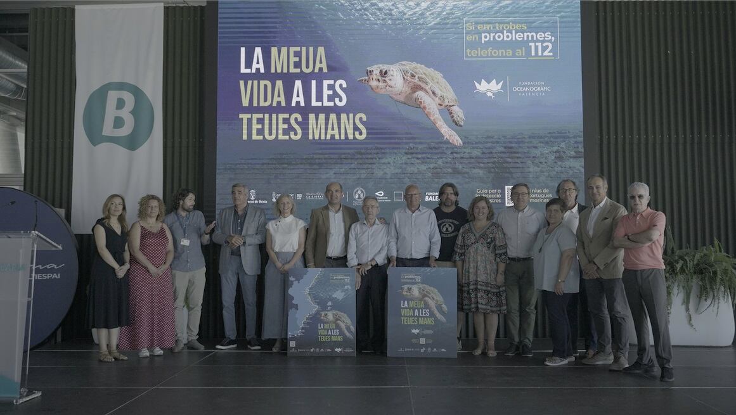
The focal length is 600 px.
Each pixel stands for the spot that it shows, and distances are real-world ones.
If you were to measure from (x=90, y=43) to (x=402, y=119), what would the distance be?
12.2 ft

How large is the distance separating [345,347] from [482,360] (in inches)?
47.4

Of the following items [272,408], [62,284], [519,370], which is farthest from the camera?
[62,284]

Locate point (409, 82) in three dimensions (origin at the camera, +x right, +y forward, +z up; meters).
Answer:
(0.46, 6.56, 1.37)

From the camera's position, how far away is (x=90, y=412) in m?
3.50

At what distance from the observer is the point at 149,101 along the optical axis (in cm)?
684

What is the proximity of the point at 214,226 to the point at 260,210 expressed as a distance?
2.27ft

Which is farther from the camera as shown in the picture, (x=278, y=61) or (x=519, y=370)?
(x=278, y=61)

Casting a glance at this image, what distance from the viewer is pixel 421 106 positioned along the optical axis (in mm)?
6551

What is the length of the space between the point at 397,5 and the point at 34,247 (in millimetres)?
4500

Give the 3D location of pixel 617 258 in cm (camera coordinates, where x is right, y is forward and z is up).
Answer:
(198, 473, -41)

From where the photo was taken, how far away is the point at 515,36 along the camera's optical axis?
6574 millimetres

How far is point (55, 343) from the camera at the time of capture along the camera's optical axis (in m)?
6.42

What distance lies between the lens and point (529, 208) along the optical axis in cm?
548

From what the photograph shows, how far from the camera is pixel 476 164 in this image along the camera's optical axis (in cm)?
649

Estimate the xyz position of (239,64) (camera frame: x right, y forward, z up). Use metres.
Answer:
(-1.43, 6.65, 1.59)

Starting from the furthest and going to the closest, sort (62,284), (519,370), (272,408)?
(62,284) > (519,370) > (272,408)

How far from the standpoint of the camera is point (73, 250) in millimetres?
6137

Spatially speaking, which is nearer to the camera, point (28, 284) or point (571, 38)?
point (28, 284)

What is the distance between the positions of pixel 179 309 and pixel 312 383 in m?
2.12

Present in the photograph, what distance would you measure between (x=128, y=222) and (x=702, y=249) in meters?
6.19

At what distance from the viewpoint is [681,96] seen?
6766 mm
